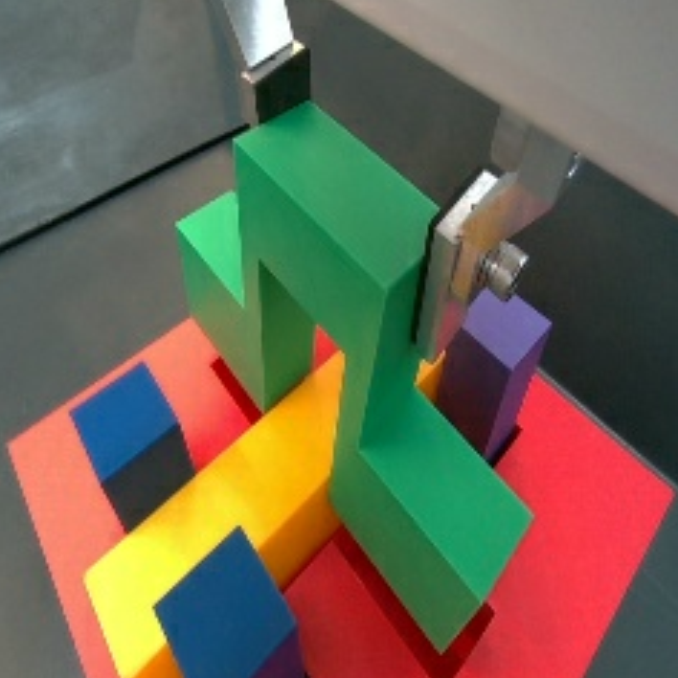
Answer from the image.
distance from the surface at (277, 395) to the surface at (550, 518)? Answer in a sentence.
I'd say 13 cm.
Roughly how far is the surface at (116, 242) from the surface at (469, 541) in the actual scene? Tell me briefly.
36 cm or so.
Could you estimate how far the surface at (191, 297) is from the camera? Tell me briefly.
Approximately 21 cm.
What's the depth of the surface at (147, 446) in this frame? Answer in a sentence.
It's roughly 15 cm from the lens.
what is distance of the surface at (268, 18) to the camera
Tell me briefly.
Depth: 13 cm.
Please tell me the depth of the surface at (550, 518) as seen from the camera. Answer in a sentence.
I'd say 20 cm.
